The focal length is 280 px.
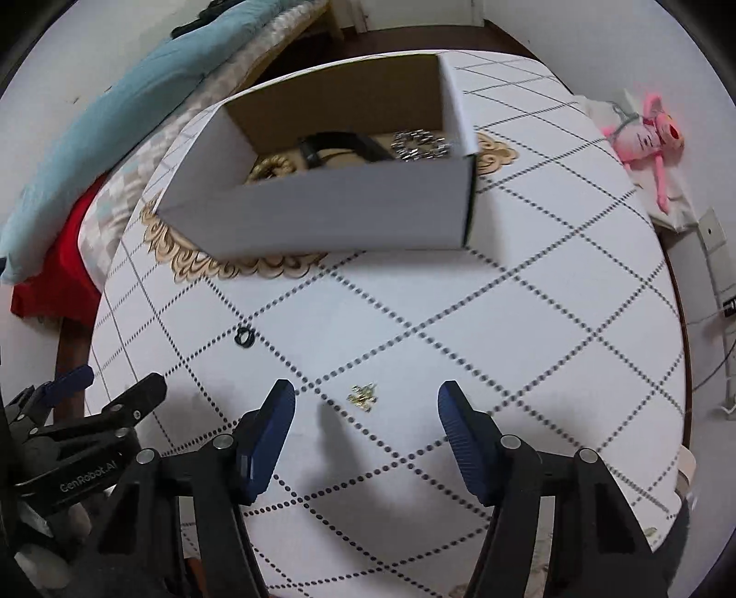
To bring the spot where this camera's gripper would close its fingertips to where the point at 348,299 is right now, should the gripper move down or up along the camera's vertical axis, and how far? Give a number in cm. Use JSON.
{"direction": "up", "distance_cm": 4.4}

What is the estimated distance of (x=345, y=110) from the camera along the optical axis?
17.8cm

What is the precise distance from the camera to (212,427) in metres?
0.154

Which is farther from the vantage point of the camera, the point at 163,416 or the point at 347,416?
the point at 163,416

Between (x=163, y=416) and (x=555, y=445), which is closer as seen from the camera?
(x=555, y=445)

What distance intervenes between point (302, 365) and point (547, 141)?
25.0 cm

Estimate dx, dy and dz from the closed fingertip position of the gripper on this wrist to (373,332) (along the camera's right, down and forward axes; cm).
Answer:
(0.3, -2.6, 2.2)

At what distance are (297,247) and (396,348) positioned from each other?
8.5cm

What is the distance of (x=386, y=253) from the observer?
0.538 feet

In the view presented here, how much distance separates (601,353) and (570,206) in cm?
9.9

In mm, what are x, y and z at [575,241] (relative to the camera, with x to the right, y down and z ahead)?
(131, -45, 139)

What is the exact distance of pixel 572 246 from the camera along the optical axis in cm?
13.8

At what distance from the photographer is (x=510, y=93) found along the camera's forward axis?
19.3cm

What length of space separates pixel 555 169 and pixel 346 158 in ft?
0.528

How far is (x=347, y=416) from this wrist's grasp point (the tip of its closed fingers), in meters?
0.023

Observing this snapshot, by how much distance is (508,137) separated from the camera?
0.571ft

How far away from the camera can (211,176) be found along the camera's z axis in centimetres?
17.2

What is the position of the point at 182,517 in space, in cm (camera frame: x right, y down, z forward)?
(-13.8, 15.4, 13.7)

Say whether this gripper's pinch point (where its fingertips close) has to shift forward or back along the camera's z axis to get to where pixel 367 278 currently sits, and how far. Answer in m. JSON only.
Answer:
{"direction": "forward", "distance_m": 0.032}

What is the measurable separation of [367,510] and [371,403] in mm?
59

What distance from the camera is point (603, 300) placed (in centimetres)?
12.4

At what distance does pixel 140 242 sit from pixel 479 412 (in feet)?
1.163

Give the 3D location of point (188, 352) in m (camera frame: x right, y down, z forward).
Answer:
(-0.129, 0.029, 0.176)

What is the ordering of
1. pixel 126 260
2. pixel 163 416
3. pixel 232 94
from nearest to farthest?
1. pixel 163 416
2. pixel 126 260
3. pixel 232 94

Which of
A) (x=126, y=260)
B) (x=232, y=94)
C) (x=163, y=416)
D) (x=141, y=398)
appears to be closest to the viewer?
(x=141, y=398)

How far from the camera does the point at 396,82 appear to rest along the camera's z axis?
0.150 metres
